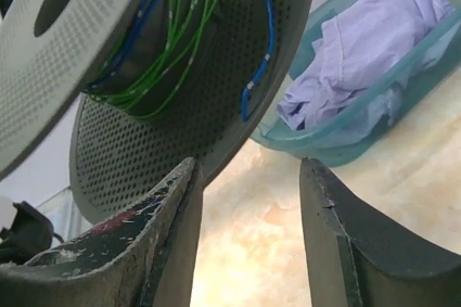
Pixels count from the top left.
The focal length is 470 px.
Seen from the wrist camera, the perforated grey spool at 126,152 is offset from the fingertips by 6.4 cm left.
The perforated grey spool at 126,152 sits 22.9 cm from the camera.
